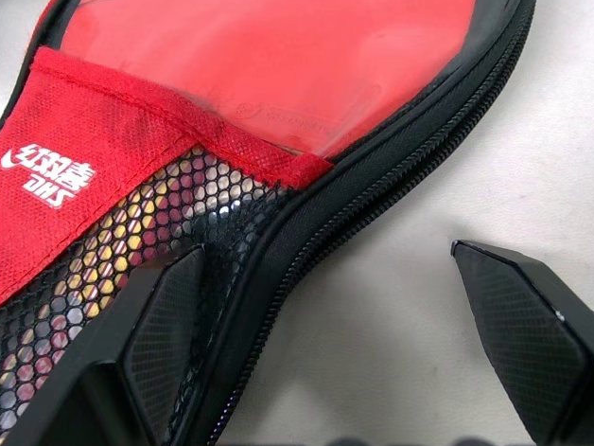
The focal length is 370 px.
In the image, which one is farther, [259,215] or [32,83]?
[32,83]

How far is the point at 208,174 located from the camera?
10.7cm

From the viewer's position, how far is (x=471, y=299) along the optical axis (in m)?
0.09

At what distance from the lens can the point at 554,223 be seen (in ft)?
0.35

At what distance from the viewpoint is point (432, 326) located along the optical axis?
10.2 cm

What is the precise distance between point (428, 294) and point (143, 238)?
0.265 ft

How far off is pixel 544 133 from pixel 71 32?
180 mm

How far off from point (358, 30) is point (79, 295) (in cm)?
11.3

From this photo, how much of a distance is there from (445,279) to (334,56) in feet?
0.25

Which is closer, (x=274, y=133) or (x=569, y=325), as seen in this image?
(x=569, y=325)

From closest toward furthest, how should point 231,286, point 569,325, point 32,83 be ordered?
point 569,325 < point 231,286 < point 32,83

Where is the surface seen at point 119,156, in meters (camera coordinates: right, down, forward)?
(-0.056, -0.021, 0.116)

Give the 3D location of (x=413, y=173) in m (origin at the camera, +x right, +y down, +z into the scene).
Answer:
(0.033, -0.014, 0.105)

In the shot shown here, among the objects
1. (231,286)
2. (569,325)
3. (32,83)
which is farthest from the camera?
(32,83)

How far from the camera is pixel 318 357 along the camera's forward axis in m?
0.10

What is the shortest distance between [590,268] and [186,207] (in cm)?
11.2

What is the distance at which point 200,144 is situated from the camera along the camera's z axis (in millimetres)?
107

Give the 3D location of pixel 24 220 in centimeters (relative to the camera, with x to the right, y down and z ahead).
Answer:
(-8.2, -0.1, 11.0)

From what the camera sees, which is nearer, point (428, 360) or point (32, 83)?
point (428, 360)

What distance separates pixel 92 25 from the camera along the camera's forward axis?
0.485 ft

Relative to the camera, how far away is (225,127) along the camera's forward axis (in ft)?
0.35

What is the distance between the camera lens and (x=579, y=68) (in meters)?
0.12

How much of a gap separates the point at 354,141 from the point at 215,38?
0.07 metres
